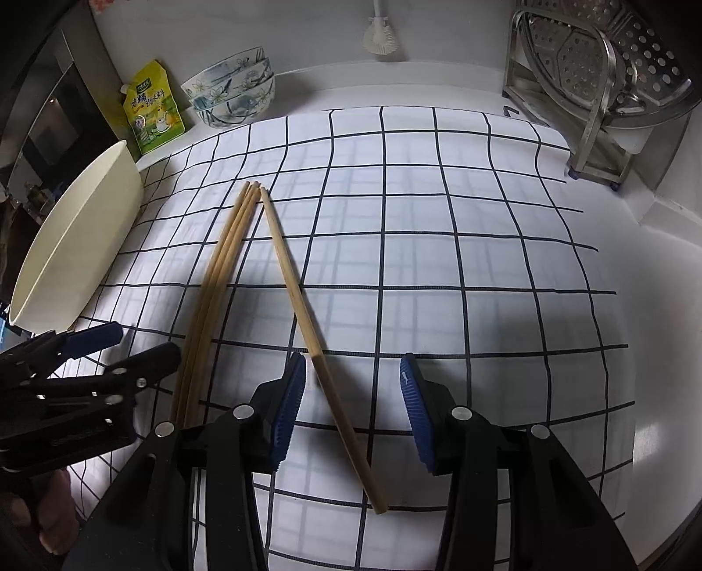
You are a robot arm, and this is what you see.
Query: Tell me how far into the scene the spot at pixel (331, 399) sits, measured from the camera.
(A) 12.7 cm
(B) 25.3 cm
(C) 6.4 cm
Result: A
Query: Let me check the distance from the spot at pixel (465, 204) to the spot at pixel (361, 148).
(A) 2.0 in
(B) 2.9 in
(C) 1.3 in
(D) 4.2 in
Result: D
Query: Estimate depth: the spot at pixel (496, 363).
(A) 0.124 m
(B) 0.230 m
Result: A
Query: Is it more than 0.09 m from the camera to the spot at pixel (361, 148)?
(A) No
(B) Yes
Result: B
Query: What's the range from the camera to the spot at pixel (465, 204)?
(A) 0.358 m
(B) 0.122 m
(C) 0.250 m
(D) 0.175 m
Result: D
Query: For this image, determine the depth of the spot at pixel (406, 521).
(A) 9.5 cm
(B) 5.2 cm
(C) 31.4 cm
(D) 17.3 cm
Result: A
